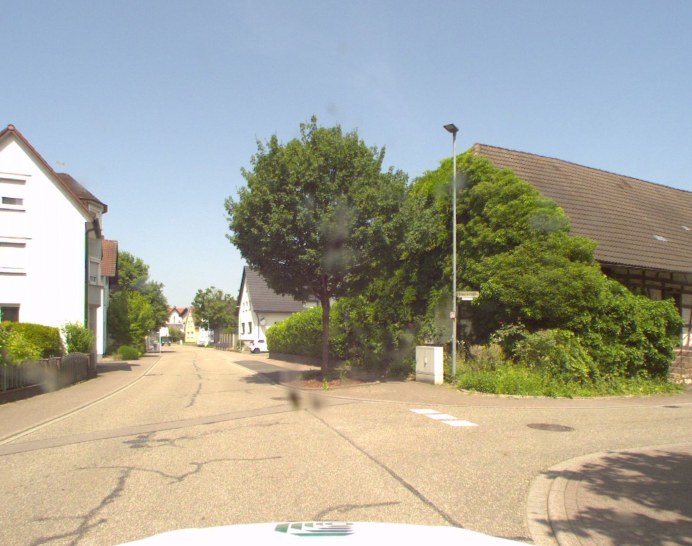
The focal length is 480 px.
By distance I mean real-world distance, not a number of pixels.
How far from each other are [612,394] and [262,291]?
142ft

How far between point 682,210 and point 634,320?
1118 centimetres

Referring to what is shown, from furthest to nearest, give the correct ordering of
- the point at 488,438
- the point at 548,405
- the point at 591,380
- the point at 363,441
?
1. the point at 591,380
2. the point at 548,405
3. the point at 488,438
4. the point at 363,441

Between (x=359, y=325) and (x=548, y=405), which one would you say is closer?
(x=548, y=405)

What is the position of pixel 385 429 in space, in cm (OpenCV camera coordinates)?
(64, 259, 793)

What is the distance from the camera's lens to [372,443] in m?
6.78

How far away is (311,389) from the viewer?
1357cm

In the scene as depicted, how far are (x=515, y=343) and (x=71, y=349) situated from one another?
1628cm

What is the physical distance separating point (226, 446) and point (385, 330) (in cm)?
1598

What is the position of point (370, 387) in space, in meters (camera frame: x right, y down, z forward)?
(0.68, 3.33, 13.95)

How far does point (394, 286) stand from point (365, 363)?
11.9 ft

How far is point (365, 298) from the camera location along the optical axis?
72.8ft

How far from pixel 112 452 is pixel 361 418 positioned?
14.5 feet

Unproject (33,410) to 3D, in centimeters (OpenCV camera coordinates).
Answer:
(-681, 293, 974)

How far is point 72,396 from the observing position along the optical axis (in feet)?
40.2

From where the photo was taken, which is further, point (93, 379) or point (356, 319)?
point (356, 319)

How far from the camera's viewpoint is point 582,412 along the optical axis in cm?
1052

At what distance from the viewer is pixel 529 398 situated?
1235cm

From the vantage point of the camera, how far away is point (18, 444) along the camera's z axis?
22.0ft

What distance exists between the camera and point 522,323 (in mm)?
15280

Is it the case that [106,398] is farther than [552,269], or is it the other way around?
[552,269]

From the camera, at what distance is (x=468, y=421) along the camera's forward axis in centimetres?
896

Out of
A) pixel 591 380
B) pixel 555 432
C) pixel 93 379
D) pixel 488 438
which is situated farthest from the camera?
pixel 93 379
